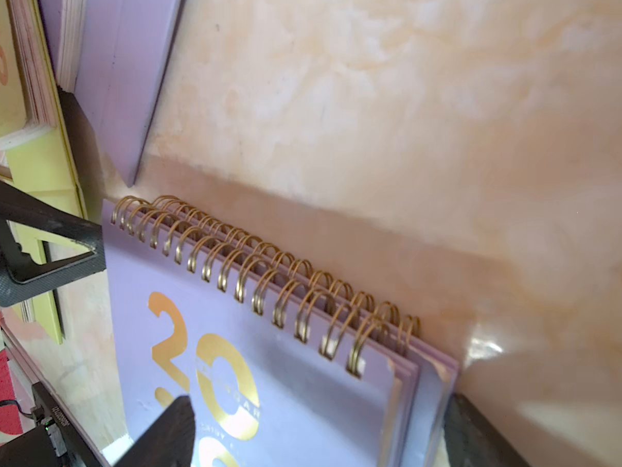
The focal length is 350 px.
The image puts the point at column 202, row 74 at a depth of 14.0 centimetres.
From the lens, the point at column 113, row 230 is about 14.9 centimetres away.
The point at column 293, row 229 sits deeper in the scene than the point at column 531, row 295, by 4.2 centimetres.
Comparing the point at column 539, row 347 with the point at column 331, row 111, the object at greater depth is the point at column 331, row 111.
